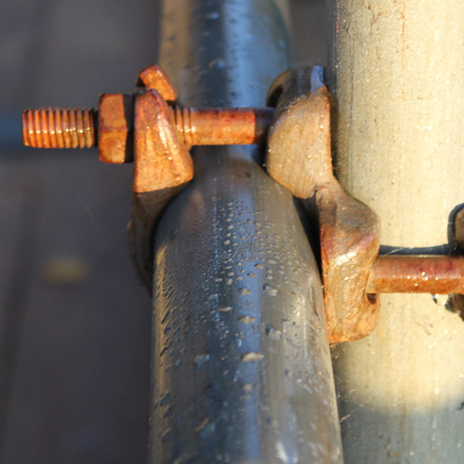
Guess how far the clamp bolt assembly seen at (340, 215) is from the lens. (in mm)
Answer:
390 mm
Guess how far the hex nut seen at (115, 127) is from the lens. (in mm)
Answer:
396 mm
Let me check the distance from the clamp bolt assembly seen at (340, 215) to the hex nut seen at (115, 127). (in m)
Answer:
0.074 m
